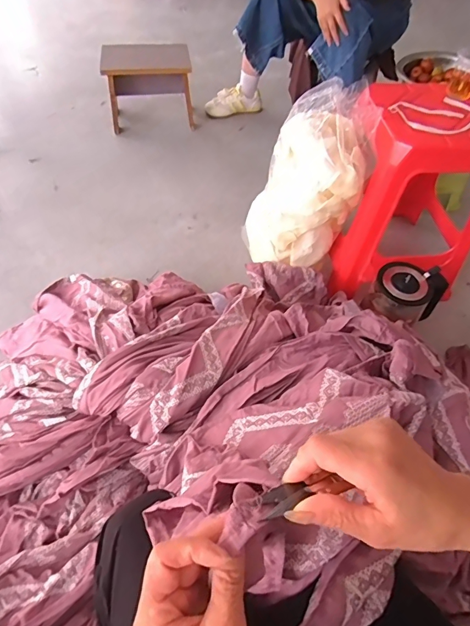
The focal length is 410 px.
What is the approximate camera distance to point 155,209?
1224 millimetres

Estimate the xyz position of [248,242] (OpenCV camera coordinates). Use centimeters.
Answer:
(3.5, -18.6, 109.0)

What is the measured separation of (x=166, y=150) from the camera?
4.562ft

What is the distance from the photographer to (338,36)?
116.7 cm

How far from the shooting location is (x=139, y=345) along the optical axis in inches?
26.16

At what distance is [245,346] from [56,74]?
1.662 metres

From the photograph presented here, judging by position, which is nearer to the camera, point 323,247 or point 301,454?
point 301,454

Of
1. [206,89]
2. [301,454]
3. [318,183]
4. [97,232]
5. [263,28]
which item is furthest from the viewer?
[206,89]

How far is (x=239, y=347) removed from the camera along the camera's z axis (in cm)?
66.8

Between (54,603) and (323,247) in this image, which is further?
(323,247)

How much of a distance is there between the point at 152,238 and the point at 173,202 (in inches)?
6.50

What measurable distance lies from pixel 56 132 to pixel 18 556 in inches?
54.94

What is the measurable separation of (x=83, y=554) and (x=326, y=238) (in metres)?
0.754

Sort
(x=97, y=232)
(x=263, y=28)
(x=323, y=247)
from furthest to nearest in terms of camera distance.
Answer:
1. (x=263, y=28)
2. (x=97, y=232)
3. (x=323, y=247)

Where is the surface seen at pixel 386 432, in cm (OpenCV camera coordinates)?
(9.6, 7.6, 26.3)

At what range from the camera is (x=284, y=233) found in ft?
3.037

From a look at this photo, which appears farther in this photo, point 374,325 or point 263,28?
point 263,28

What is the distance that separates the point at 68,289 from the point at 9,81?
1326mm

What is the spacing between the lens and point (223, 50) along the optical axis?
2.030 m

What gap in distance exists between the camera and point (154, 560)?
0.243 m

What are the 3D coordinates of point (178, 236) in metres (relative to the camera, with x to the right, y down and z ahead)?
(-0.160, -0.219, 1.175)

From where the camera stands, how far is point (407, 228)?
4.179ft

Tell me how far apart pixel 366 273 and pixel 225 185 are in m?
0.637
